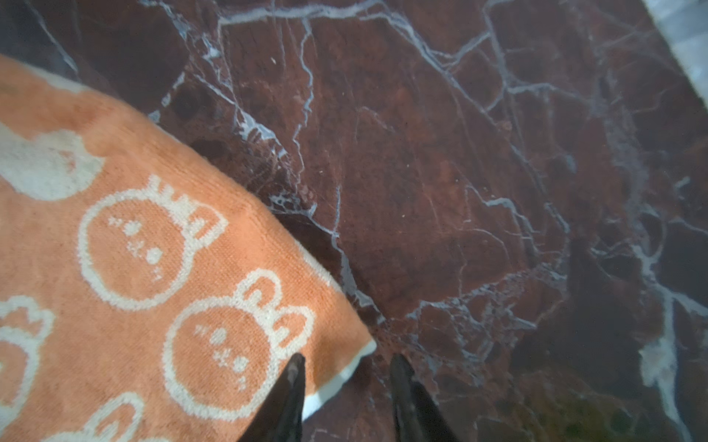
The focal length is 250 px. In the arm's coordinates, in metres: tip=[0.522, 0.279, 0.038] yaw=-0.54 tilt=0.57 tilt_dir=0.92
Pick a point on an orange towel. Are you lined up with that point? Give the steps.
Orange towel: pixel (166, 297)
Spot straight below the gripper: (339, 349)
Error right in the picture ≈ -0.076 m
Error up in the picture ≈ 0.022 m
Picture right, in the arm's axes = (cos(yaw), sin(yaw)) = (cos(-0.54), sin(-0.54)) = (0.858, -0.514)
Picture up, in the arm's axes = (-sin(yaw), cos(yaw)) = (0.514, 0.858)
Move = error right × picture right + error up × picture up = -0.076 × (0.858, -0.514) + 0.022 × (0.514, 0.858) = (-0.054, 0.058) m
New position = tip + move = (0.522, 0.279) + (-0.054, 0.058) = (0.468, 0.337) m
Distance to move = √((-0.054)² + 0.058²) = 0.079 m
Lined up (within 0.02 m)? 0.079 ≥ 0.02, so no
